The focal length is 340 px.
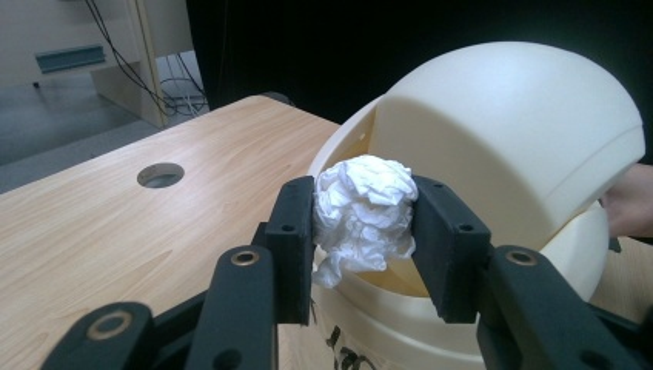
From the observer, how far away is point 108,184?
0.360 m

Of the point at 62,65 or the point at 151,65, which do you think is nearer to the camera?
the point at 62,65

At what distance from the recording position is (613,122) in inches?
4.17

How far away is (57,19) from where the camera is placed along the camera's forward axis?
3.663 ft

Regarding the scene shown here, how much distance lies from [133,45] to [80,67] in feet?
0.695

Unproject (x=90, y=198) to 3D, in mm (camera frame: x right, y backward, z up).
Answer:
(-244, -342, -13)

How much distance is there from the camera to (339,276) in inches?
3.78

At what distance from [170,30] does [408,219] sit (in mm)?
1663

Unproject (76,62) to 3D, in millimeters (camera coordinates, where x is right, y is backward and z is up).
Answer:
(-918, -1213, 450)

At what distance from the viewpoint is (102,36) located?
123.6 centimetres

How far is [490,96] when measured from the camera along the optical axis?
4.55 inches

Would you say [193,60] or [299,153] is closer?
[299,153]

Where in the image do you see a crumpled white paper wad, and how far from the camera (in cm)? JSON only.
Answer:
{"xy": [365, 210], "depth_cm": 9.3}

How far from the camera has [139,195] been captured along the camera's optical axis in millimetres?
352

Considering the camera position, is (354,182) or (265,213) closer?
(354,182)

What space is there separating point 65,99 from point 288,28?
1343 millimetres

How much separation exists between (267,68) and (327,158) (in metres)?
1.383

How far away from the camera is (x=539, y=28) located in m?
0.745
